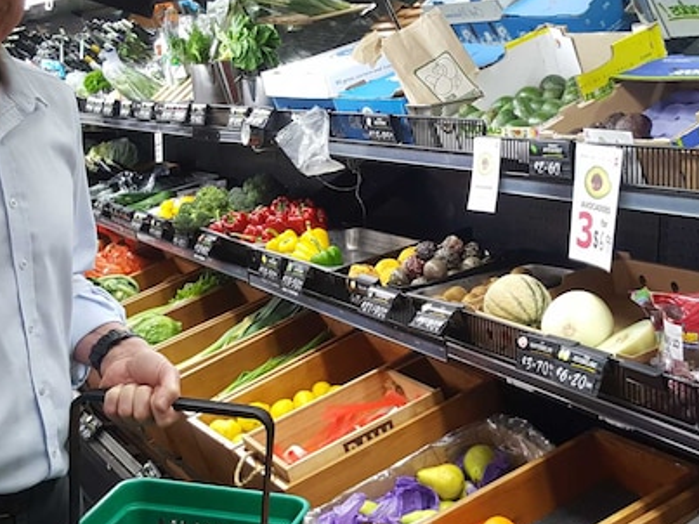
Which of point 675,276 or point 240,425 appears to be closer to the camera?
point 675,276

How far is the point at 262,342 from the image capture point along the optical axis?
11.1 feet

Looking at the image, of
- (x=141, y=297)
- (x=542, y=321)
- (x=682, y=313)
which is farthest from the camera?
(x=141, y=297)

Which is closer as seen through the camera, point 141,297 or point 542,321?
point 542,321

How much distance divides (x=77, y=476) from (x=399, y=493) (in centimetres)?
97

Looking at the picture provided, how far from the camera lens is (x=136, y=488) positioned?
193cm

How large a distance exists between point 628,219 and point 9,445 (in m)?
1.54

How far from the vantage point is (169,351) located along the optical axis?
11.7 ft

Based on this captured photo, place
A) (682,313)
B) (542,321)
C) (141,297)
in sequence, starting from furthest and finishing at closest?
(141,297), (542,321), (682,313)

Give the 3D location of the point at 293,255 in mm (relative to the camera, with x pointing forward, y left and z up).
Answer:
(3112, 163, 19)

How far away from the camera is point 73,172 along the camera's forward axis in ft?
6.65

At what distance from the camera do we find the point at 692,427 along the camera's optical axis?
5.29 feet

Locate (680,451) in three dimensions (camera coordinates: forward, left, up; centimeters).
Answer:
(225, -72, -41)

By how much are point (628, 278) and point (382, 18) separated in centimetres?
136

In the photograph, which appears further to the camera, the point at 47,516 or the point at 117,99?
the point at 117,99

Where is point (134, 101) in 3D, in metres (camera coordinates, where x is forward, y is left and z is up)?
(4.22, 0.86, 0.65)

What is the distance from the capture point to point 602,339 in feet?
7.01

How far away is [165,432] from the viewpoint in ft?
10.6

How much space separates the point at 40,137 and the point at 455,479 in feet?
4.14

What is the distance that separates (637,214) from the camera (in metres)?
2.55

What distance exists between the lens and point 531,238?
292 centimetres

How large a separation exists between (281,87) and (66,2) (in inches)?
113

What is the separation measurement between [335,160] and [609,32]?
1163mm
